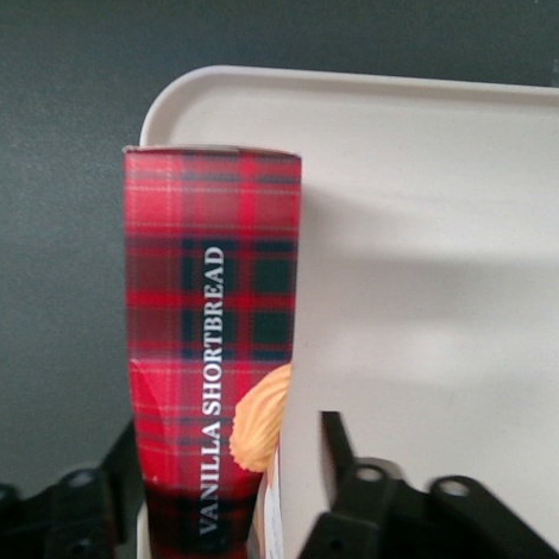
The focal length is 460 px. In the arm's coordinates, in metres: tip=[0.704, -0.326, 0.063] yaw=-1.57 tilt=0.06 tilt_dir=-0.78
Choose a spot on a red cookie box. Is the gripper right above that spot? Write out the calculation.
Red cookie box: at (212, 345)
Spot straight below the gripper: (233, 427)
Offset right in the picture: about -0.003 m
Offset up in the picture: about 0.044 m
Picture right, in the arm's axes = (cos(yaw), sin(yaw)) = (cos(-1.57), sin(-1.57)) = (0.001, -1.000)
Picture up, in the arm's axes = (-sin(yaw), cos(yaw)) = (1.000, 0.001)
Move = offset right * picture right + offset up * picture up = -0.003 * (0.001, -1.000) + 0.044 * (1.000, 0.001) = (0.044, 0.003) m
Target = tip + move = (0.704, -0.326) + (0.044, 0.003) = (0.748, -0.323) m
Length of the move = sqrt(0.044^2 + 0.003^2) = 0.044 m
Lined up (within 0.02 m)? 0.044 >= 0.02, so no
